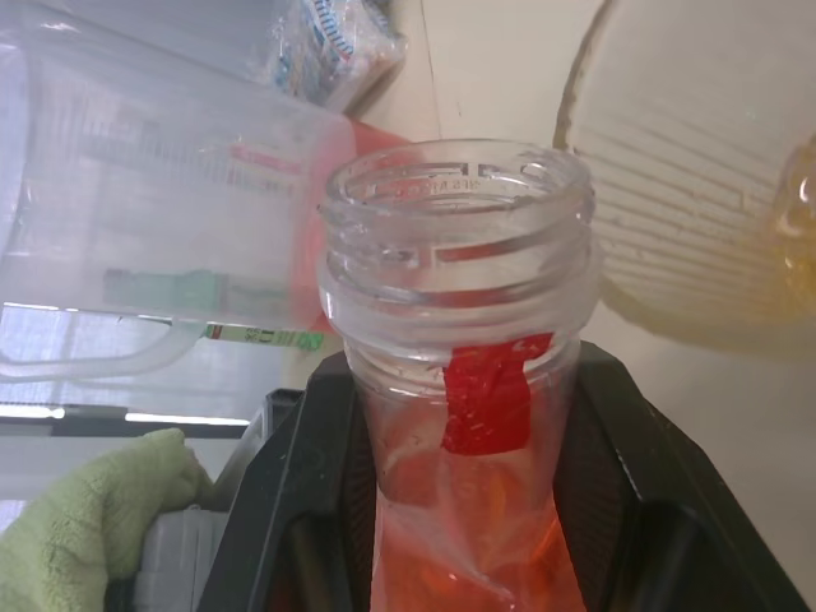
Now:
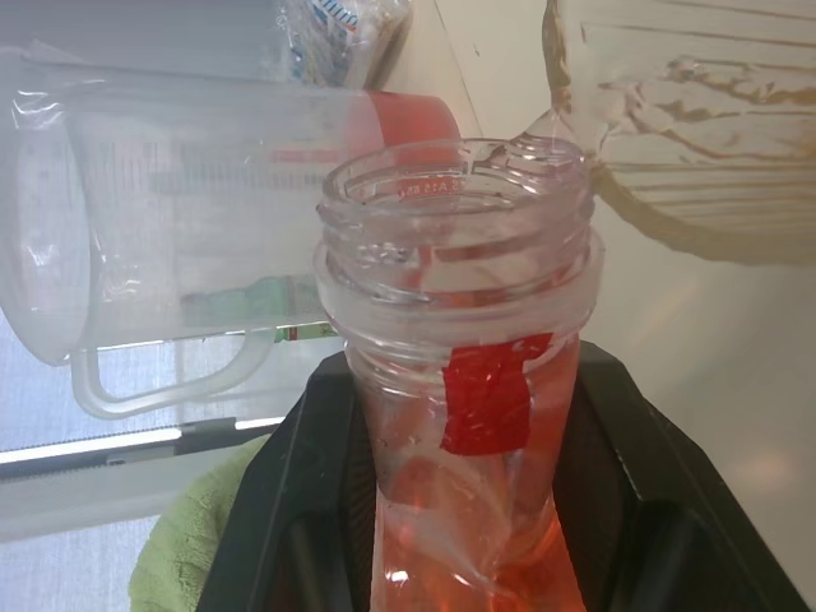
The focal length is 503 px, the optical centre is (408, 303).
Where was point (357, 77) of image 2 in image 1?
[339, 102]
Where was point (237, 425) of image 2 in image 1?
[128, 416]
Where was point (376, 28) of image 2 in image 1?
[369, 64]
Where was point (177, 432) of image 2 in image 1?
[61, 412]
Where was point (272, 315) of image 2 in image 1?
[201, 309]
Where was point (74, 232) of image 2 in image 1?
[7, 176]
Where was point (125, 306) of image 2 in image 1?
[43, 265]
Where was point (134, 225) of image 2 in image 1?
[76, 185]
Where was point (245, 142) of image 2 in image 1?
[214, 133]
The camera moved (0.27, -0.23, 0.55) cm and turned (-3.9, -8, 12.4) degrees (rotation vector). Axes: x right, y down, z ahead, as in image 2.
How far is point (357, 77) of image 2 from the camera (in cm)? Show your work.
In image 1: (339, 102)
Lens distortion: small
Corrected for the turn = (339, 102) rotated by (3.9, 8, -12.4) degrees = (362, 77)
Parallax in x = 362 - 357 = 5 px, too small to triangulate
Estimated depth ~ 44.8 cm
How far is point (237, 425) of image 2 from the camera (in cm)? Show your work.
In image 1: (128, 416)
Lens distortion: small
Corrected for the turn = (128, 416) rotated by (3.9, 8, -12.4) degrees = (241, 421)
Parallax in x = 241 - 237 = 4 px, too small to triangulate
Estimated depth ~ 67.5 cm
